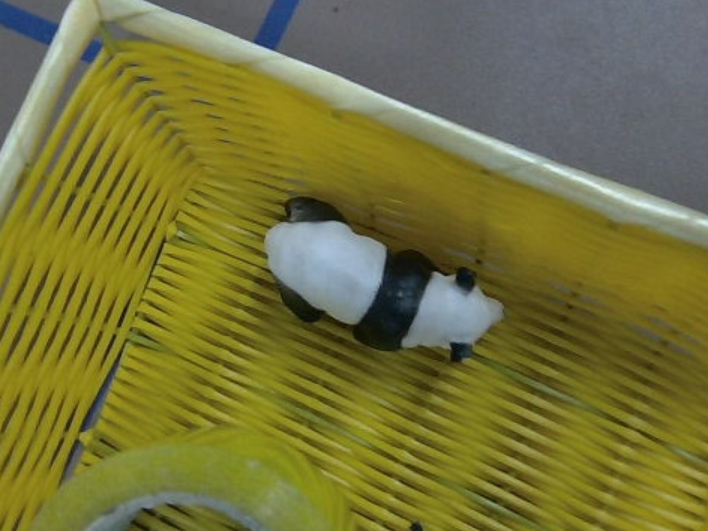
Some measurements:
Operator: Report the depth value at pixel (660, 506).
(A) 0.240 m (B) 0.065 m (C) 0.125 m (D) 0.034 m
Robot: (A) 0.240 m
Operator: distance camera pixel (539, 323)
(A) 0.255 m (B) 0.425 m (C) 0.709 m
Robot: (A) 0.255 m
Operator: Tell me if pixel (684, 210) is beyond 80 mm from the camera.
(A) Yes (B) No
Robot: (A) Yes
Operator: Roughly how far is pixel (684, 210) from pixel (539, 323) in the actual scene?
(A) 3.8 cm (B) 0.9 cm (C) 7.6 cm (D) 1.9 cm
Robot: (C) 7.6 cm
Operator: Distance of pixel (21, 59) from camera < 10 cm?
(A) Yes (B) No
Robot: (B) No
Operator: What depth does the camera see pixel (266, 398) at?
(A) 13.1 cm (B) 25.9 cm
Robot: (B) 25.9 cm
